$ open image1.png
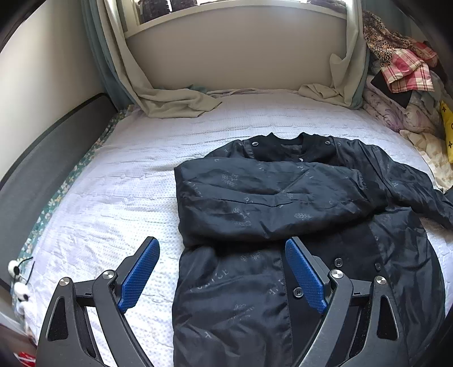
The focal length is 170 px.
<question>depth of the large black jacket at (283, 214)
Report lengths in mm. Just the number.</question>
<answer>243</answer>
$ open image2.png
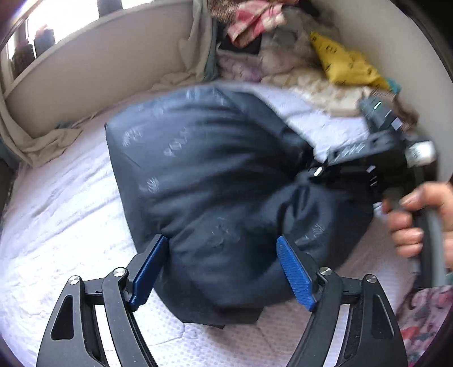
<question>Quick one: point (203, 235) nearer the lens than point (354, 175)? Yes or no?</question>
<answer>yes</answer>
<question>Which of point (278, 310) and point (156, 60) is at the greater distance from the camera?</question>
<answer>point (156, 60)</answer>
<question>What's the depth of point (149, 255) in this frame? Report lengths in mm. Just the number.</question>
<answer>90</answer>
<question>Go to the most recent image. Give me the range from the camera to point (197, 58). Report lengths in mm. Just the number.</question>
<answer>682</answer>
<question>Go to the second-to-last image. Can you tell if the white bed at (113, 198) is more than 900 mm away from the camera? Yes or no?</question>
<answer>no</answer>
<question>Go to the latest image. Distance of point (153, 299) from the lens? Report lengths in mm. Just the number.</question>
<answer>165</answer>
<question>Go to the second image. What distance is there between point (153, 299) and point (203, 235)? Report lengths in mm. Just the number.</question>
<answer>126</answer>
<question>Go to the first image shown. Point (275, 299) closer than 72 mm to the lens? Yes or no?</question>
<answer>no</answer>
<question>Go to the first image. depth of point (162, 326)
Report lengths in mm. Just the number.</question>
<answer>178</answer>
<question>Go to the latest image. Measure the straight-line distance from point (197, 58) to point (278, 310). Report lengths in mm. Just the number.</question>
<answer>975</answer>
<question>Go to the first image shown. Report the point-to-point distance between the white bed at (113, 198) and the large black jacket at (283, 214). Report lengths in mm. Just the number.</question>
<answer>401</answer>
